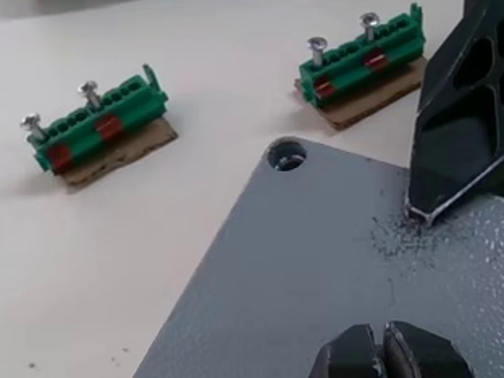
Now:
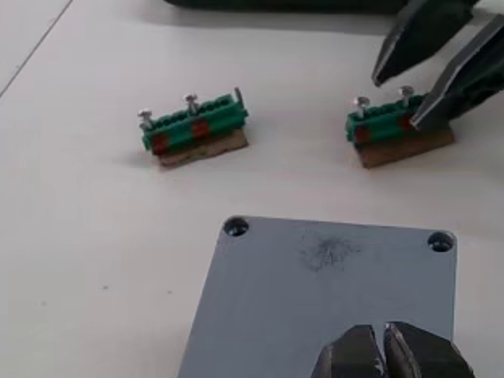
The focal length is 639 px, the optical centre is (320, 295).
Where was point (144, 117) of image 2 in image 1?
[31, 125]
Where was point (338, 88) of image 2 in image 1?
[272, 44]
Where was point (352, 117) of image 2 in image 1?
[307, 67]
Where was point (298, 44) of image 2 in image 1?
[203, 5]
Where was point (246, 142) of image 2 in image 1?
[173, 134]
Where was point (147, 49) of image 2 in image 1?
[11, 48]
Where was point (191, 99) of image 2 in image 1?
[89, 89]
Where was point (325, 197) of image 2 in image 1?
hidden
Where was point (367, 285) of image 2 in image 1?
[452, 265]
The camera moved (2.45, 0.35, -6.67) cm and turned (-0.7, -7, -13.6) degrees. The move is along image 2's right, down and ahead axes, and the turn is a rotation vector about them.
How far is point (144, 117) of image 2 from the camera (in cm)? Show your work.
Match in image 1: (31, 125)
Lens distortion: small
Without the rotation = (31, 125) rotated by (0.7, 7, 13.6) degrees = (165, 72)
Parallax in y = 72 − 117 = -45 px
Pixels from centre = 72 − 295 = -223 px
Depth = (focal length × move down − pixels from centre × move ahead) / parallax = (639 × 0.35 − (-223) × (-6.67)) / (-45) = (223.65 − 1487.41) / (-45) = -1263.76 / (-45) = 28.1 cm
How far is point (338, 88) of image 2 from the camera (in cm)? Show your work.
Match in image 1: (272, 44)
Lens distortion: small
Without the rotation = (272, 44) rotated by (0.7, 7, 13.6) degrees = (411, 39)
Parallax in x = 411 − 338 = 73 px
Pixels from centre = 411 − 320 = 91 px
Depth = (focal length × move right − pixels from centre × move ahead) / parallax = (639 × 2.45 − 91 × (-6.67)) / 73 = (1565.55 − (-606.97)) / 73 = 2172.52 / 73 = 29.8 cm
